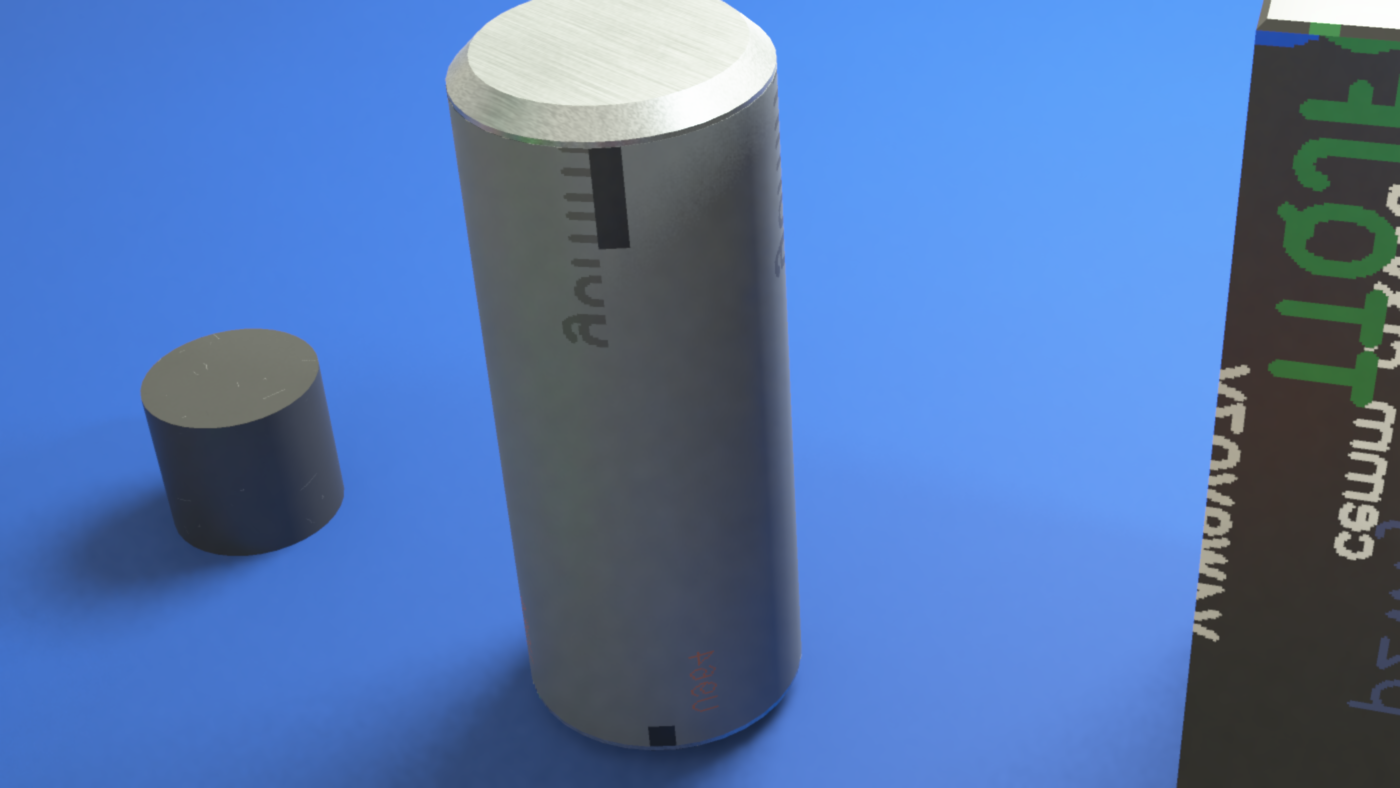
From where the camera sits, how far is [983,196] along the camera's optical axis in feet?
1.775

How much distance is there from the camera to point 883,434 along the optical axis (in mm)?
454

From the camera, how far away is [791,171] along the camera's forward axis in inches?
22.01

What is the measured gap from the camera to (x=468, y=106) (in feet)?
1.015

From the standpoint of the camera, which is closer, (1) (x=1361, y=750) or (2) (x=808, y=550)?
(1) (x=1361, y=750)

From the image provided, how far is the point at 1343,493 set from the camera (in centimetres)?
19.4

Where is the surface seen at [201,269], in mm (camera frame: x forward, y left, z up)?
(534, 133, 33)

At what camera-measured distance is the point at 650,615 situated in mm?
352

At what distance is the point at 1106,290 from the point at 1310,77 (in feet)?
1.084

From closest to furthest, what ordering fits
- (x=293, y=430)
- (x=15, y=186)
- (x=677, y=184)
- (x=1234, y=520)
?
(x=1234, y=520) < (x=677, y=184) < (x=293, y=430) < (x=15, y=186)

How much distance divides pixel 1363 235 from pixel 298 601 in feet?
0.935

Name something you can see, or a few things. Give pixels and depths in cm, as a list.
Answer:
- cylinder (244, 441): 41.6 cm

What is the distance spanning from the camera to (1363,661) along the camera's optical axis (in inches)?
8.06

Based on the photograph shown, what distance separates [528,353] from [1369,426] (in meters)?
0.166

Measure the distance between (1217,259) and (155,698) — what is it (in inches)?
11.01

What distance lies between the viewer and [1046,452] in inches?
17.52

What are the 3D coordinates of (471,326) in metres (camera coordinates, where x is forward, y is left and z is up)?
(0.503, 0.057, 0.017)

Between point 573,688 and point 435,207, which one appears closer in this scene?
point 573,688
